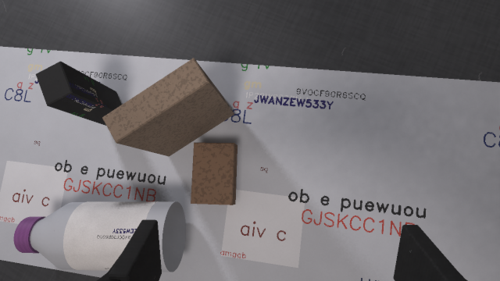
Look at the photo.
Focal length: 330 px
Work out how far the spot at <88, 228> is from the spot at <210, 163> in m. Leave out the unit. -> 0.105
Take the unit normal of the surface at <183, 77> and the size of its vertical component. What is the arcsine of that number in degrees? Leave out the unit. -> 90
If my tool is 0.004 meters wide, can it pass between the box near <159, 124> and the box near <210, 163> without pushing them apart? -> Yes
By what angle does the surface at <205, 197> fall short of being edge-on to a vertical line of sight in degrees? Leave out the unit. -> 90
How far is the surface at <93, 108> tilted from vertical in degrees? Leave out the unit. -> 0
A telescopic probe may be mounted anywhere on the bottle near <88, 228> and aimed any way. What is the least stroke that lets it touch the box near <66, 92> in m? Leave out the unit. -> 0.071
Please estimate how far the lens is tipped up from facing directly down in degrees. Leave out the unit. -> 11
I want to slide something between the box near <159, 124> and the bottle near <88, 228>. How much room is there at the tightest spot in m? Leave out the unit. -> 0.040
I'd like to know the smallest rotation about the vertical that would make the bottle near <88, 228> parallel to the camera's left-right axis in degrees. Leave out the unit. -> 0
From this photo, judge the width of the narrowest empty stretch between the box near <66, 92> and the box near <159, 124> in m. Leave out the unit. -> 0.040
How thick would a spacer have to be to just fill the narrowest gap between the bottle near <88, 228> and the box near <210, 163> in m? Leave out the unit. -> 0.009
